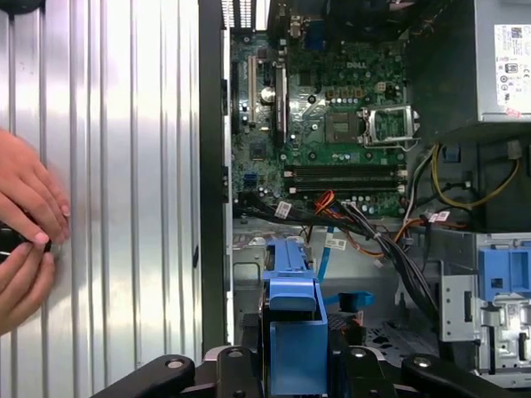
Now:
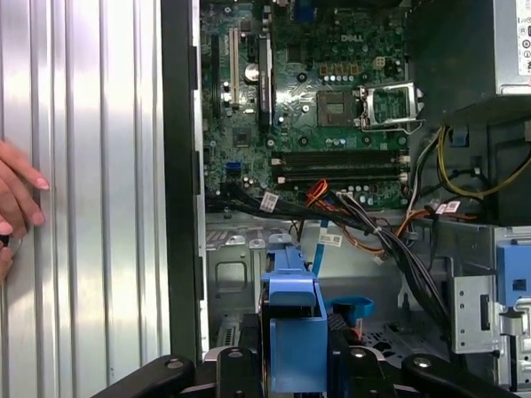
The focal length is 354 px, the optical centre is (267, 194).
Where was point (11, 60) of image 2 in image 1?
[53, 86]
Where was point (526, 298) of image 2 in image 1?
[503, 294]
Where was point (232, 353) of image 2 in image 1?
on the gripper
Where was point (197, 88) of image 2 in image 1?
[227, 112]
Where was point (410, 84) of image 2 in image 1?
[408, 107]
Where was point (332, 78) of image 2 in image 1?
[338, 100]
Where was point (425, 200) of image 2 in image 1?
[421, 209]
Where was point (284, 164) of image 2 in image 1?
[295, 176]
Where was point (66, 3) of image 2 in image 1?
[103, 32]
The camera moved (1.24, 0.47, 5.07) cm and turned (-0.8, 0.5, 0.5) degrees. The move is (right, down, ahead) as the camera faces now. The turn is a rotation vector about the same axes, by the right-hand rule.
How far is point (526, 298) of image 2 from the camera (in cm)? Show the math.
Match in image 1: (503, 294)
Lens distortion: small
Corrected for the turn = (503, 294) rotated by (0.8, -0.5, -0.5) degrees = (499, 286)
Shift in x = 499 - 526 = -27 px
Pixels from centre = 499 - 267 = 232 px
Depth = (focal length * move right - pixels from centre * move ahead) / shift = (354 * 1.24 - 232 * 5.07) / (-27) = (438.96 - 1176.24) / (-27) = -737.28 / (-27) = 27.3 cm
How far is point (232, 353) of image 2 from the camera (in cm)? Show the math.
Match in image 1: it moves with the camera, so can't triangulate
Depth by eye ≈ 11.1 cm
